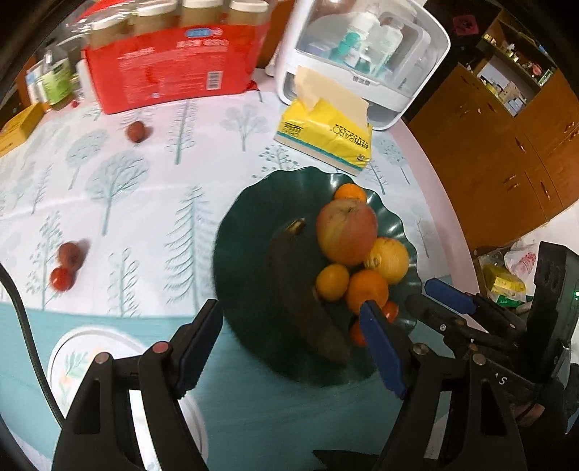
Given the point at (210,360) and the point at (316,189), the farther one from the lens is the point at (316,189).
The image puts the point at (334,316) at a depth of 0.217 metres.
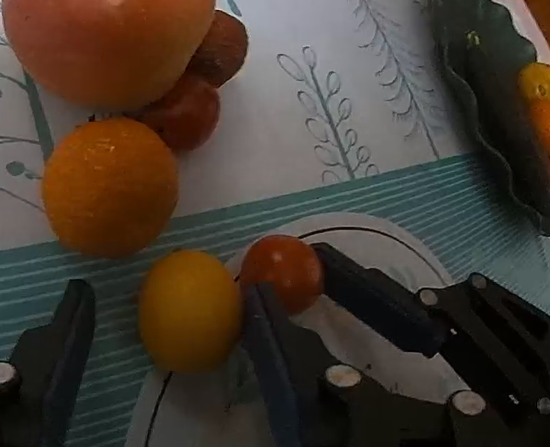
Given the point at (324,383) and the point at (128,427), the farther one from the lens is the point at (128,427).
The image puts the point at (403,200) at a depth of 0.219 metres.
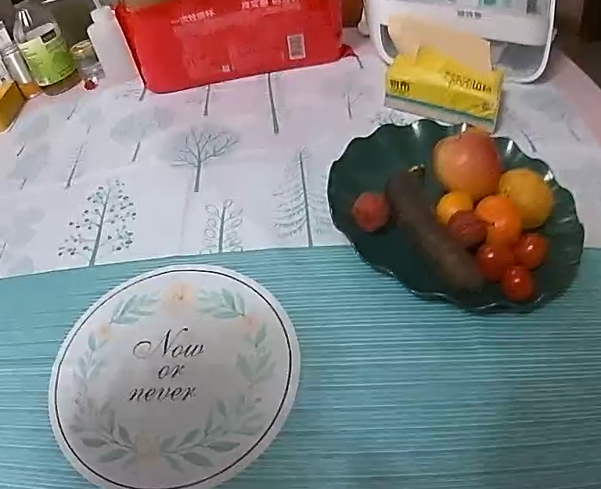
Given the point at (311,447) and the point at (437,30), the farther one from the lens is the point at (437,30).
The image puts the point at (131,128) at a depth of 0.595 metres.
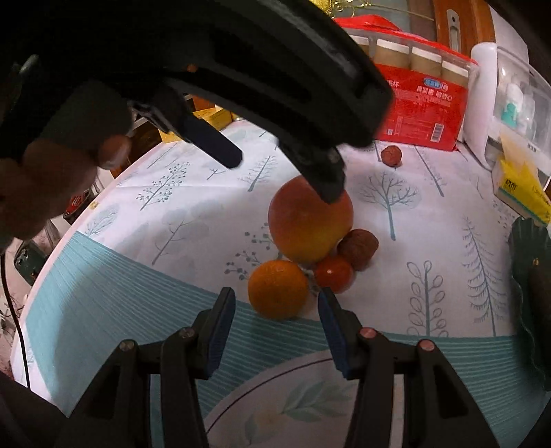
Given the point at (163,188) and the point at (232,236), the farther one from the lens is the point at (163,188).
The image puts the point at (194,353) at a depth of 0.070 metres.
